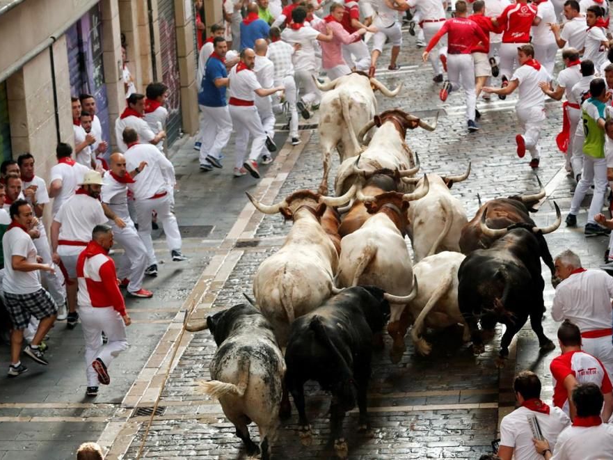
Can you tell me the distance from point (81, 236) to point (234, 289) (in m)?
2.42

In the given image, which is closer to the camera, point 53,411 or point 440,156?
point 53,411

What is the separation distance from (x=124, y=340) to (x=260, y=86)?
8.69 m

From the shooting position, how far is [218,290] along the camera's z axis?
688 inches

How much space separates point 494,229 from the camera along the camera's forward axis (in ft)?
48.7

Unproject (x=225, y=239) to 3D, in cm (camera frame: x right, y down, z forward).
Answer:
(-125, 15, 1960)

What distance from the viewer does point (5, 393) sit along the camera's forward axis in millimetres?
14814

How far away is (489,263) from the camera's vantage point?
1338cm

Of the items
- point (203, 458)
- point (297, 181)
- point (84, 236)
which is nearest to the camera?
point (203, 458)

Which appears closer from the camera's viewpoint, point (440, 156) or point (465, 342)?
point (465, 342)

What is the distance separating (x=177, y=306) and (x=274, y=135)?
28.0 feet

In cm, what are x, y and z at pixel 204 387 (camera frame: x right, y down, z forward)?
(-93, 144, 1155)

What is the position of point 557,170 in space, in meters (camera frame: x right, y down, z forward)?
(4.15, -0.98, 20.94)

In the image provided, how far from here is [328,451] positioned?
12752 millimetres

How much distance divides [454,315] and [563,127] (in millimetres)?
6820

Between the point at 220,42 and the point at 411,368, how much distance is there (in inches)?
388

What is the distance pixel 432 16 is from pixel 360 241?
13.7 meters

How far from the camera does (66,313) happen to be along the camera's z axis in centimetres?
1700

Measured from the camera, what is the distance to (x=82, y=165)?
58.9 ft

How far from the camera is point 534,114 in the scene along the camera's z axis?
817 inches

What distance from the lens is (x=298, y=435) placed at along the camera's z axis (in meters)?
13.2

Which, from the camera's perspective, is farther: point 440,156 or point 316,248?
point 440,156

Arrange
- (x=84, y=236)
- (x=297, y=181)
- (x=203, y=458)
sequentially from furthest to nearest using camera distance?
1. (x=297, y=181)
2. (x=84, y=236)
3. (x=203, y=458)
